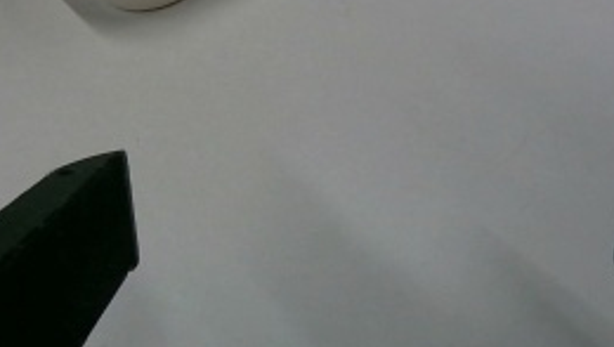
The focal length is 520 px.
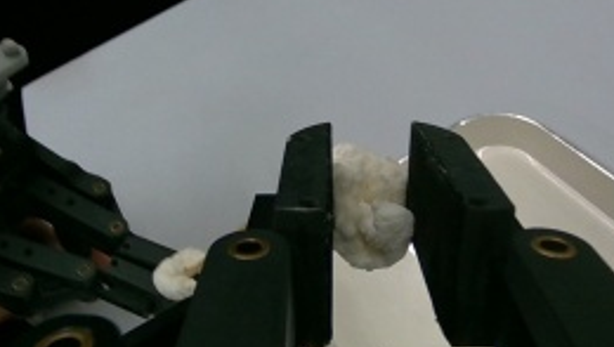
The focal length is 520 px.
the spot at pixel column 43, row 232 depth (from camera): 0.236 metres
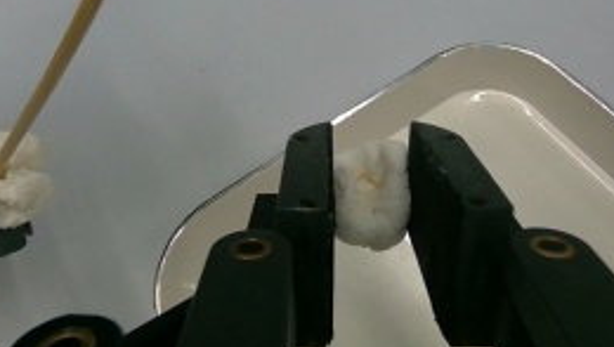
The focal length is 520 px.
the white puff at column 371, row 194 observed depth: 0.092 metres
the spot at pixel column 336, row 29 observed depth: 0.216 metres
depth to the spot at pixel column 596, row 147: 0.160 metres
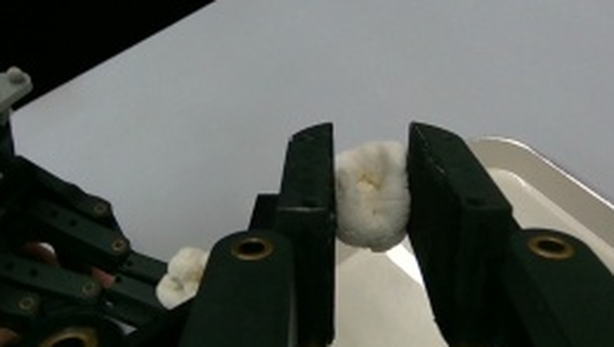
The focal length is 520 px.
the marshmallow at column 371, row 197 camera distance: 0.093 metres
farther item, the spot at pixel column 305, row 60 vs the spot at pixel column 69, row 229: The spot at pixel column 305, row 60
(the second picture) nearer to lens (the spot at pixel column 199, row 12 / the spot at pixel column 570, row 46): The spot at pixel column 570, row 46
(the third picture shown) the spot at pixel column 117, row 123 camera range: 0.219 metres
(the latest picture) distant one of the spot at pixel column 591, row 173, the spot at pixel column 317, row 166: The spot at pixel column 591, row 173
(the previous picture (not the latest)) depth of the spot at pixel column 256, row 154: 0.197 metres
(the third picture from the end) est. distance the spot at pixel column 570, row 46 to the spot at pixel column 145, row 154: 0.286 metres
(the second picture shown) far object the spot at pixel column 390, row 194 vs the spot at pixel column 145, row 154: The spot at pixel column 145, row 154
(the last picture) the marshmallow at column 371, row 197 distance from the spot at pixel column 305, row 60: 0.314 metres
